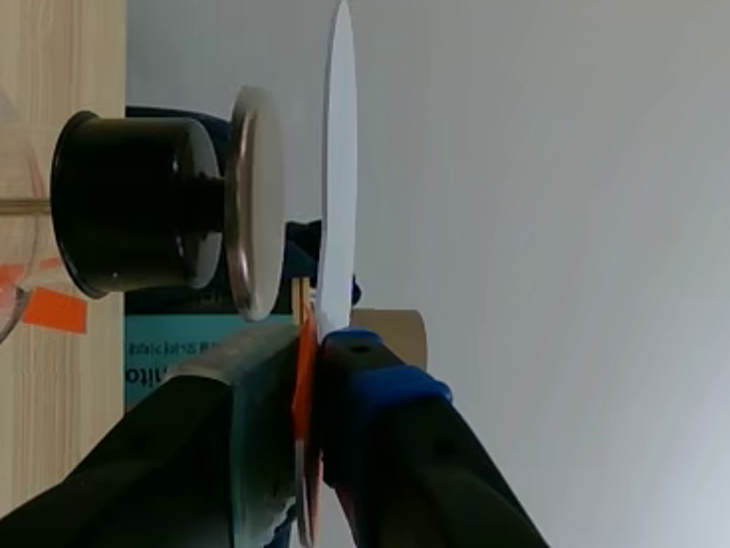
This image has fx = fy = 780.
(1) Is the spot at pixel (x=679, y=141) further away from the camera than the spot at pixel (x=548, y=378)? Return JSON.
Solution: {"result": false}
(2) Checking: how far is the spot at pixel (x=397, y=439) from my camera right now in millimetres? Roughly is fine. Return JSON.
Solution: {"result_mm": 93}
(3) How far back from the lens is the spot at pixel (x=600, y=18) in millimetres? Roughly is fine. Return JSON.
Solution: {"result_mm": 936}
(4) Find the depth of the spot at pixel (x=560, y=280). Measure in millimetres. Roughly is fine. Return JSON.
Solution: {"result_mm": 1149}
